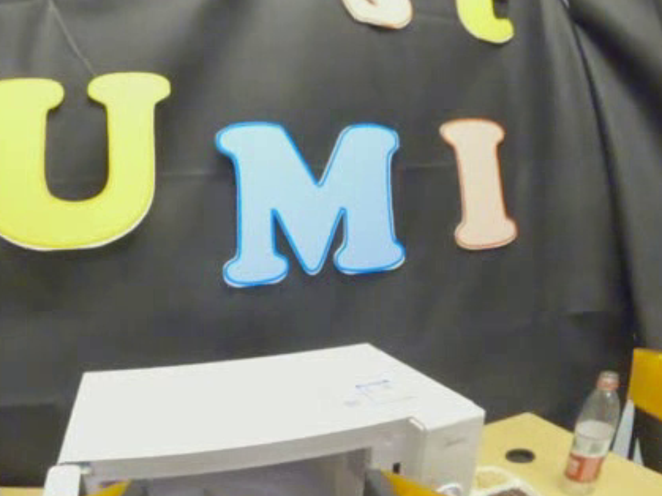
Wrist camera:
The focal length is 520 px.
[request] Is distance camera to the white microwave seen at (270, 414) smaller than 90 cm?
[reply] Yes
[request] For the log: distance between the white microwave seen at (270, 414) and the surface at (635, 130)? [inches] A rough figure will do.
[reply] ~44 in
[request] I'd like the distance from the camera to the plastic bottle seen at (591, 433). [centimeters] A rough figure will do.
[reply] ~63 cm
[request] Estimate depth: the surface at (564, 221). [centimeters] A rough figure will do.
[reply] ~114 cm
